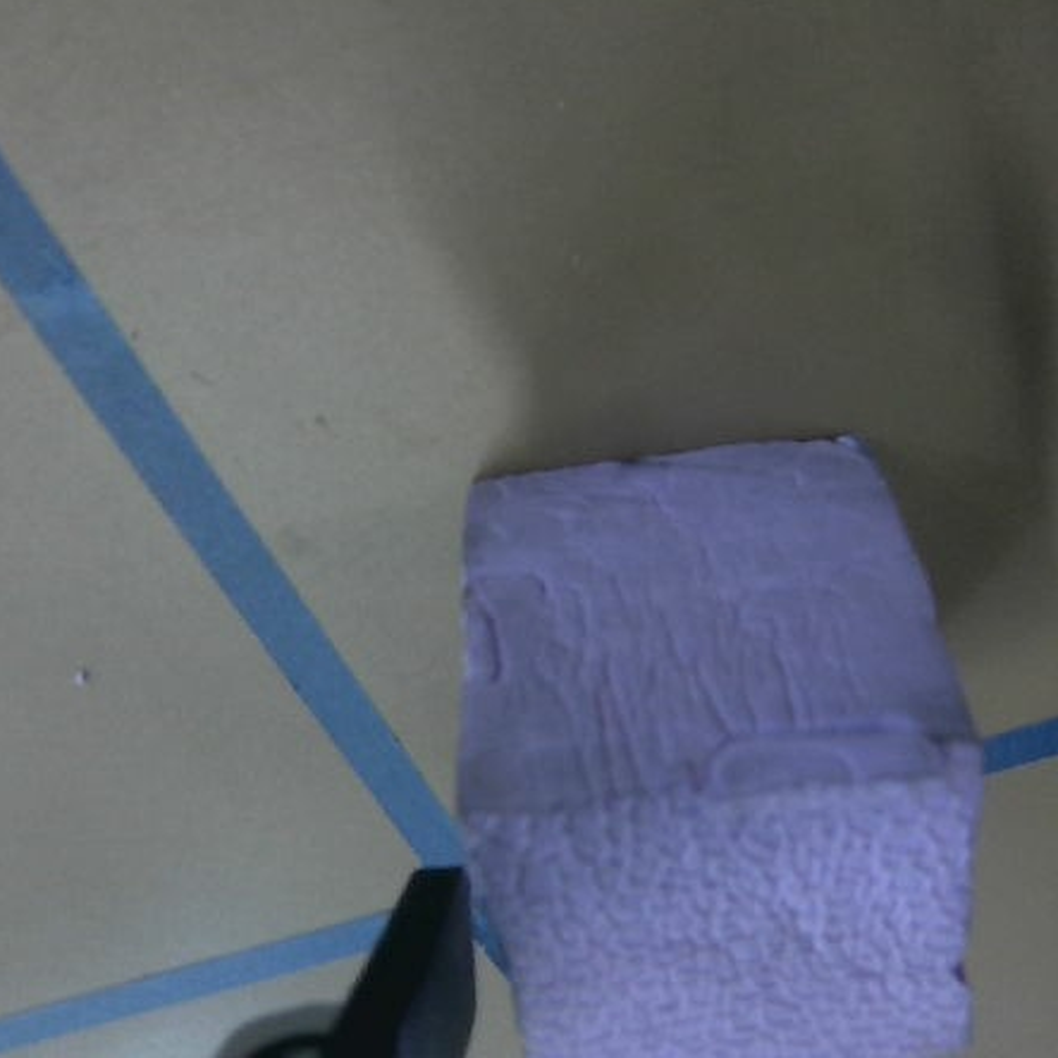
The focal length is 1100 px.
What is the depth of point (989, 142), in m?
0.145
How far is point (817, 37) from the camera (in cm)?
13.6
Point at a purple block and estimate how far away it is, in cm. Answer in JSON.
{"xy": [715, 736], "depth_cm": 11.9}
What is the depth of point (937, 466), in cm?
17.2
